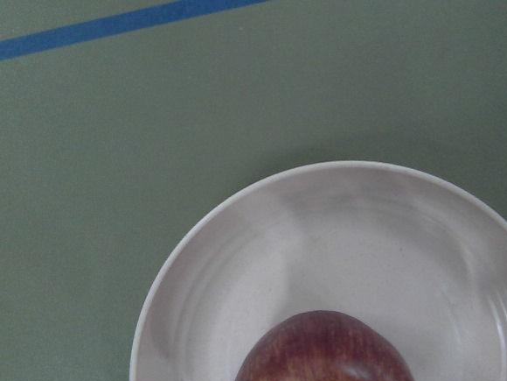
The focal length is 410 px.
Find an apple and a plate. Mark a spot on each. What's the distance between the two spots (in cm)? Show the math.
Apple: at (323, 372), depth ~ 13.8 cm
Plate: at (350, 237), depth ~ 20.4 cm
Gap in the image plane ~ 4.6 cm
Depth gap = 20.4 - 13.8 = 6.6 cm
Distance = sqrt(gap in the image plane**2 + depth gap**2) = sqrt(4.6**2 + 6.6**2) = 8.0 cm
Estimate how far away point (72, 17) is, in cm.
21.0
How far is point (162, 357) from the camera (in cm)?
19.7
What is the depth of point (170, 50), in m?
0.209
